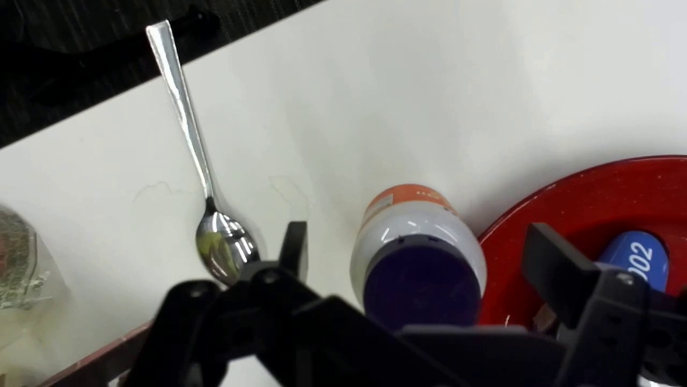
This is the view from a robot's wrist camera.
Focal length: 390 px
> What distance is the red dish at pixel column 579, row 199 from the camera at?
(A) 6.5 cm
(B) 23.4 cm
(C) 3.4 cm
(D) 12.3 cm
B
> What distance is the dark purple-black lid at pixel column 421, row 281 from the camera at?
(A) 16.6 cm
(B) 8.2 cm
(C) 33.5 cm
A
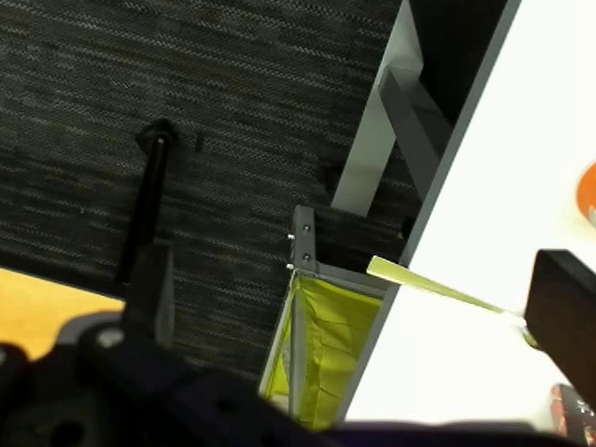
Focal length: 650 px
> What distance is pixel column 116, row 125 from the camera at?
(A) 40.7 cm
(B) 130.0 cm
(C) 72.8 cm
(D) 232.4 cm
B
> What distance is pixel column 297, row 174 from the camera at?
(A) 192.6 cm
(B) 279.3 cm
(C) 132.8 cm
C
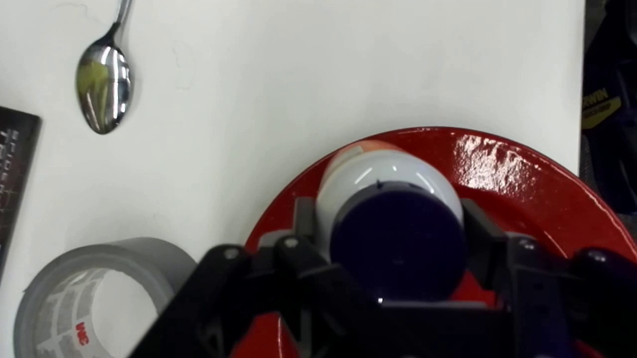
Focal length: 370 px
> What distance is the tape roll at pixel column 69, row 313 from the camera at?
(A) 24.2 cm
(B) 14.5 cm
A
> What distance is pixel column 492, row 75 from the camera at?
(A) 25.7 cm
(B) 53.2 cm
A
